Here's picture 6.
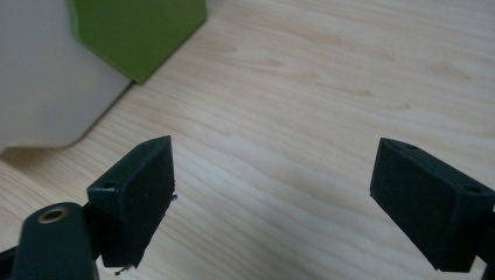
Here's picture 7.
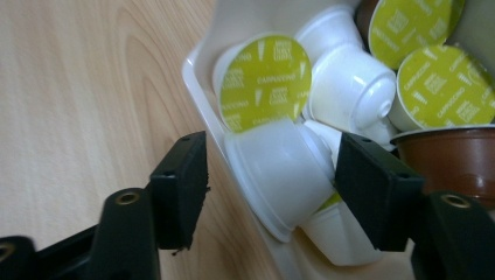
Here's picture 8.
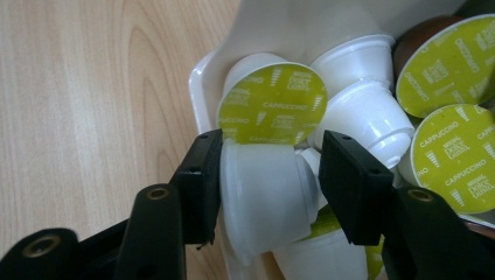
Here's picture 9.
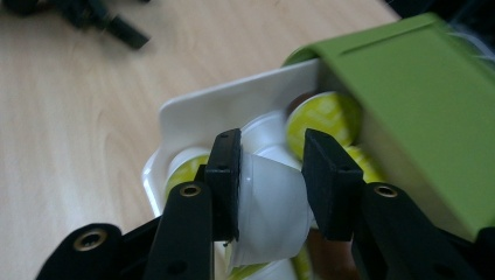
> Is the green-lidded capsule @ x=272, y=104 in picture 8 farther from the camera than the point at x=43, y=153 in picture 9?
no
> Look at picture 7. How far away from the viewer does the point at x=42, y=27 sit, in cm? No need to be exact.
approx. 17cm
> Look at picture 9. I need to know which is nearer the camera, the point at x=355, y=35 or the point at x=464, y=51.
the point at x=355, y=35
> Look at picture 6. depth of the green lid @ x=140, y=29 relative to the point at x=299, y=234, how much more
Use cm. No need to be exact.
approx. 5cm
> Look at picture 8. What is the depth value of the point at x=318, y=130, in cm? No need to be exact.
approx. 11cm
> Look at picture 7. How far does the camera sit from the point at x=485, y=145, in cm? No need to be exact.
approx. 9cm
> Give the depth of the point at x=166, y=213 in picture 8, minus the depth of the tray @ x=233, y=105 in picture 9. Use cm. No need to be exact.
-10cm
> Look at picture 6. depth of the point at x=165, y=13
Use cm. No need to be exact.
approx. 22cm
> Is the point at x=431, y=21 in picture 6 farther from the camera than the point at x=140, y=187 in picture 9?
yes
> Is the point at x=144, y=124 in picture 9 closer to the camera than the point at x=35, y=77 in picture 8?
no
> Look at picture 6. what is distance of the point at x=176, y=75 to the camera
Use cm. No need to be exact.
approx. 24cm
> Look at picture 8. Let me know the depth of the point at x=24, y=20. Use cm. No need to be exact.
approx. 16cm
